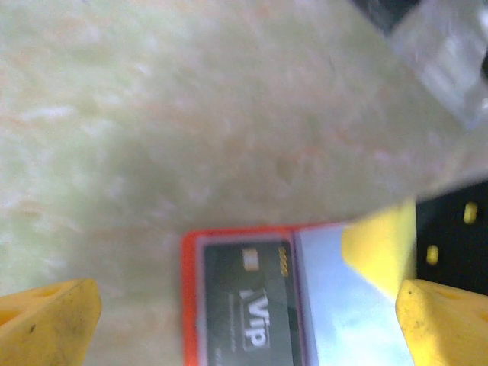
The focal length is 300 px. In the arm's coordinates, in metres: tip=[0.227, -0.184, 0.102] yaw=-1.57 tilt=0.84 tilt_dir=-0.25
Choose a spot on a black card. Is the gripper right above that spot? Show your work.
Black card: at (252, 308)
Spot straight below the gripper: (210, 274)
Gap right in the picture: about 0.024 m
Gap up in the picture: about -0.017 m
Picture right, in the arm's axes = (cos(yaw), sin(yaw)) = (cos(-1.57), sin(-1.57)) = (0.001, -1.000)
Picture up, in the arm's axes = (-sin(yaw), cos(yaw)) = (1.000, 0.001)
Move = gap right * picture right + gap up * picture up = 0.024 * (0.001, -1.000) + (-0.017) * (1.000, 0.001) = (-0.017, -0.024) m
Target = tip + move = (0.227, -0.184) + (-0.017, -0.024) = (0.210, -0.208) m
Length of the move = sqrt((-0.017)^2 + (-0.024)^2) = 0.029 m
Lined up (within 0.02 m)? 0.029 >= 0.02, so no
